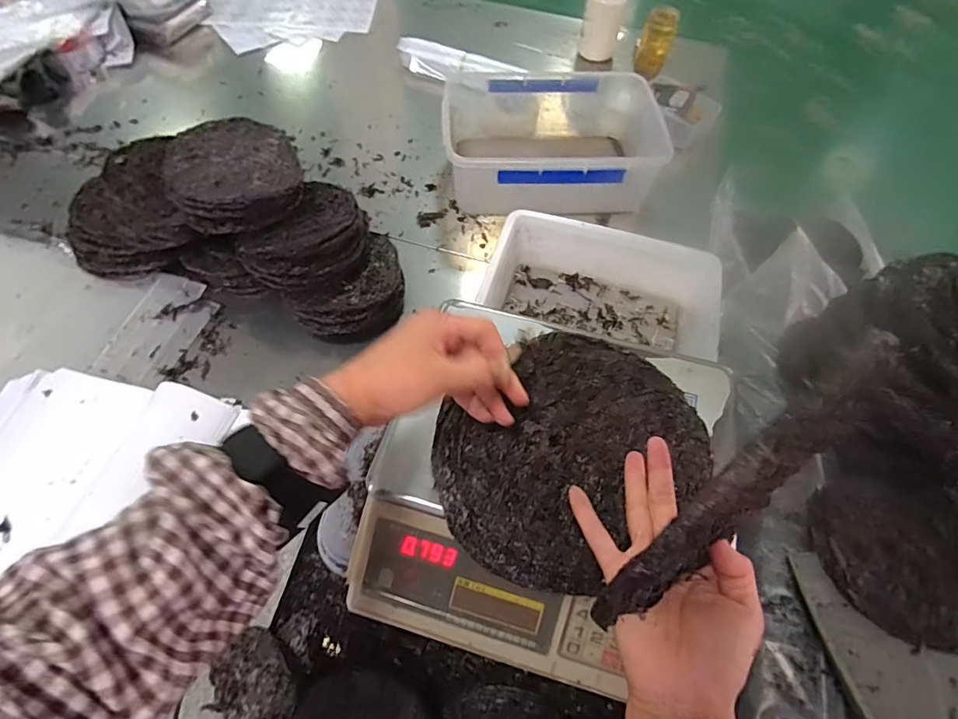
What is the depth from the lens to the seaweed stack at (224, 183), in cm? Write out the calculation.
Edges: (162, 176), (304, 176)
Real size parallel to the image plane ≈ 22.4 cm
Size in pixels = 304 − 162 = 142 px
Focal length ≈ 490 px
Distance = focal length × real size / size in pixels = 490 × 22.4 / 142 = 77.3 cm
